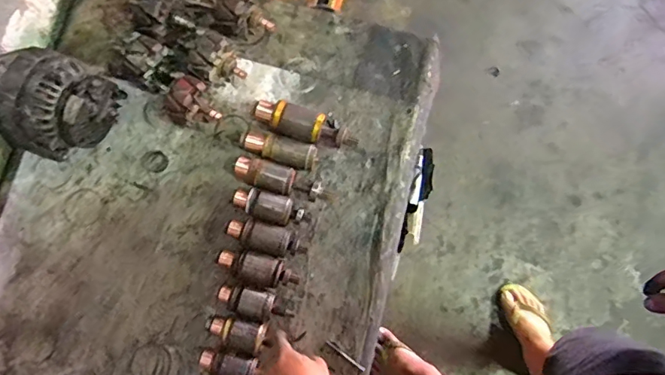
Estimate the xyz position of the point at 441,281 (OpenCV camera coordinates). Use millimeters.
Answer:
(318, 274, 1426)

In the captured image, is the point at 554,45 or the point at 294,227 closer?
the point at 294,227

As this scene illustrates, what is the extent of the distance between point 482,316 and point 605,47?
0.958 metres

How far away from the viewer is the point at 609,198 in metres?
1.483

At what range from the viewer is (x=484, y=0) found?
5.184 feet

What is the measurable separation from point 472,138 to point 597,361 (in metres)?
0.881

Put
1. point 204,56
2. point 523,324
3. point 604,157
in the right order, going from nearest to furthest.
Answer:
point 204,56
point 523,324
point 604,157

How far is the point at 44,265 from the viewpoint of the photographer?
84.4cm

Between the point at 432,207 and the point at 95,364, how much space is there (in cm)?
96.7

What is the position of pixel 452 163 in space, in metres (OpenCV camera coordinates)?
(0.364, -0.072, 1.478)

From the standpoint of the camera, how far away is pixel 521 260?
56.15 inches

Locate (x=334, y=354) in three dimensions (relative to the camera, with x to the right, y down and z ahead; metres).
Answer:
(0.003, 0.286, 0.836)

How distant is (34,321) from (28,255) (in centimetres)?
11.3

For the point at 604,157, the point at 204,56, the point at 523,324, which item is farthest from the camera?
the point at 604,157

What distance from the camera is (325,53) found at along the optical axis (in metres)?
0.966

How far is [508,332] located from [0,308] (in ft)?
3.941

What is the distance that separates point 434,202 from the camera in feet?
4.769

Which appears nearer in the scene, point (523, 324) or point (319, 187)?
point (319, 187)

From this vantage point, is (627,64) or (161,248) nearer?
(161,248)

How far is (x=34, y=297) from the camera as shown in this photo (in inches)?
32.82

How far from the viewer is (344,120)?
0.934 meters

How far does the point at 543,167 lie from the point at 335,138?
2.909 feet

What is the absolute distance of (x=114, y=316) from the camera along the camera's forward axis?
83.4 centimetres
